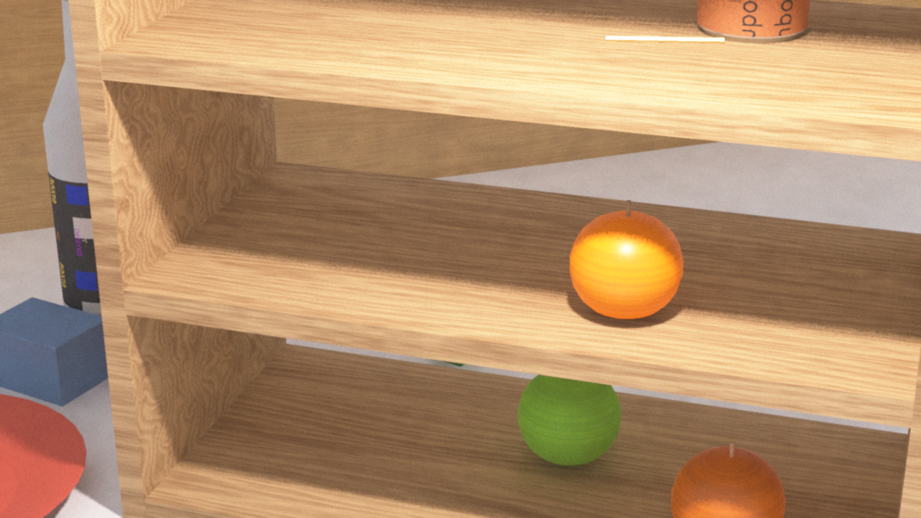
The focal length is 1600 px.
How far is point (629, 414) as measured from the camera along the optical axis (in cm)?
115.2

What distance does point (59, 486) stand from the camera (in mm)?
1064

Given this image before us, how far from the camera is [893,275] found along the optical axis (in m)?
1.005

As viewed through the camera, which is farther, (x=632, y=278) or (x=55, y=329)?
(x=55, y=329)

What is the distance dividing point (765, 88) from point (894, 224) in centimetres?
70.5

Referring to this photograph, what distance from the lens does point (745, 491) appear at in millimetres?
956

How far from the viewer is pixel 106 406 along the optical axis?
1.200 metres

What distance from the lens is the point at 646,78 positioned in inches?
34.55

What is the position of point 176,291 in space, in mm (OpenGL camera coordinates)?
(-175, -20, -987)

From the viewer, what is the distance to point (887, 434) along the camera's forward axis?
3.692ft

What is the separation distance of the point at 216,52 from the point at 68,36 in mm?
307

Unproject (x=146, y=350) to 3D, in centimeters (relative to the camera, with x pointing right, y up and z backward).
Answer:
(-20.2, -5.9, -102.8)

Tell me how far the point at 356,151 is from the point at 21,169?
323 mm

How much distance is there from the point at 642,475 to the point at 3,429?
45.6 centimetres

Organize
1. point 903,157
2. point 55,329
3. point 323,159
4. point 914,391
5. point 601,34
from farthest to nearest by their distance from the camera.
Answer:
point 323,159 → point 55,329 → point 601,34 → point 914,391 → point 903,157

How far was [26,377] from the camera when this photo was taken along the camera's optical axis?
3.960 feet
